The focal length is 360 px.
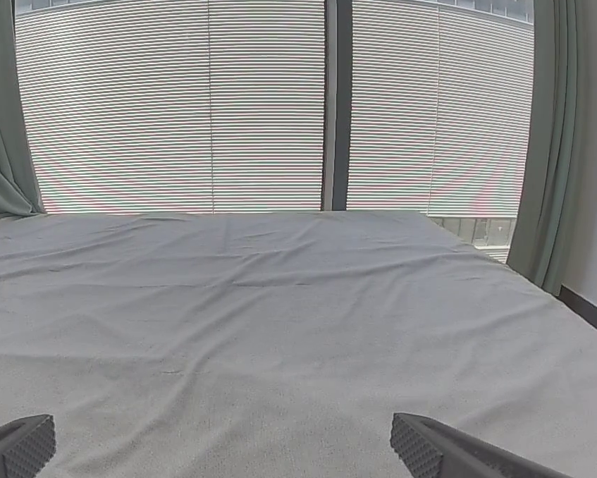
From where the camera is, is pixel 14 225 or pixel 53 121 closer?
pixel 14 225

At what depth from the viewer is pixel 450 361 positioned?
57.7 cm

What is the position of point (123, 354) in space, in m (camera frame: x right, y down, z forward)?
(-0.275, 0.188, 0.529)

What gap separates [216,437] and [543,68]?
180.5 centimetres

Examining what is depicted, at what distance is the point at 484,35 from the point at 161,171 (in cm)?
153.6

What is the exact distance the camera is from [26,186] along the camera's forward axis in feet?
4.12

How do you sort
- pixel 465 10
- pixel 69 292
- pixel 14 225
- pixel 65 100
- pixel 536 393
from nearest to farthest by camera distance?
pixel 536 393
pixel 69 292
pixel 14 225
pixel 65 100
pixel 465 10

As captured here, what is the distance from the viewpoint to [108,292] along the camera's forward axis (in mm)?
727

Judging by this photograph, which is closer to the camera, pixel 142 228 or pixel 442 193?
pixel 142 228

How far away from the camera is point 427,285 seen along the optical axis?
86.3cm

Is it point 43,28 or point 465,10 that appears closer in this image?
point 43,28

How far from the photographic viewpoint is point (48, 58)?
119.2 cm

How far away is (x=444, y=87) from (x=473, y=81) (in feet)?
0.49

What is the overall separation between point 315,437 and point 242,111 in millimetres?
1332

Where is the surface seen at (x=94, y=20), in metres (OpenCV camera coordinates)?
(-0.797, -0.911, 1.203)

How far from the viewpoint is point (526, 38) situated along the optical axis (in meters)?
1.47

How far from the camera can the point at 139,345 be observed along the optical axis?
1.832 feet

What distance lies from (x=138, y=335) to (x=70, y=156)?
114.3cm

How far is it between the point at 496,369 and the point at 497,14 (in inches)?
62.46

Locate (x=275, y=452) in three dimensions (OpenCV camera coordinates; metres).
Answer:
(-0.018, 0.246, 0.389)

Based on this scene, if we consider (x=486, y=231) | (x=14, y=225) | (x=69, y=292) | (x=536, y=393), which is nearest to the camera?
(x=536, y=393)

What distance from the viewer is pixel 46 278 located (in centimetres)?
75.3

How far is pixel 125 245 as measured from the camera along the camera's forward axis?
1.00 m
